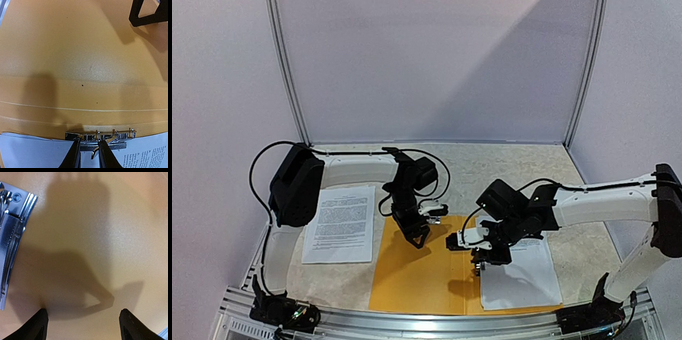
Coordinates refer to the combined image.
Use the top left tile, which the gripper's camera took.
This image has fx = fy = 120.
> Alignment to the files at (150, 150), two components please: lateral and vertical. Measure in centimetres.
Right 9.9 cm and down 7.4 cm
> Forward distance along the tool axis, fingertips to the files at (150, 150) in centimetres?
3.1 cm
